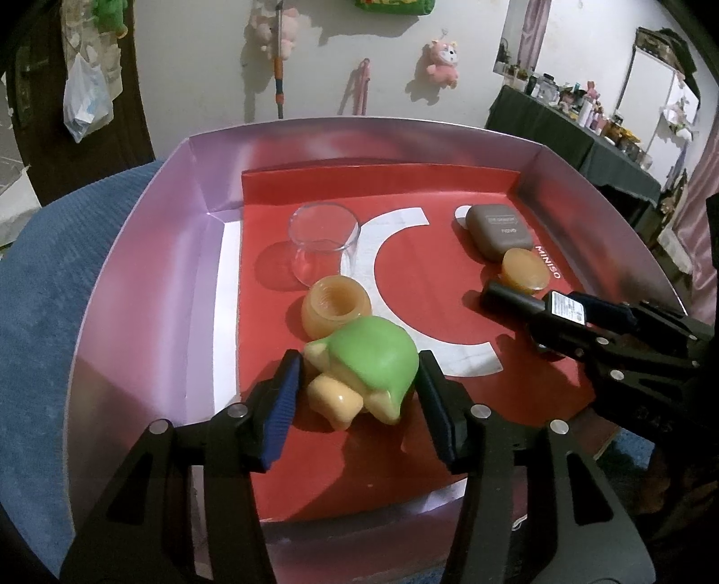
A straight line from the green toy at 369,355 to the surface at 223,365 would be 8 centimetres long.
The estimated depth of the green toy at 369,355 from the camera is 9 centimetres.
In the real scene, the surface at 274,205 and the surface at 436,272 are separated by 13 centimetres, point to point.
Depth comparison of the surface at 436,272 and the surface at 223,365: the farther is the surface at 436,272.
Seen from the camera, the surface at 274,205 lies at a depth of 20 centimetres.
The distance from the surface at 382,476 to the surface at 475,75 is 162 centimetres.
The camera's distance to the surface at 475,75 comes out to 103 centimetres.
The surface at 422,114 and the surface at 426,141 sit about 131 centimetres from each other.
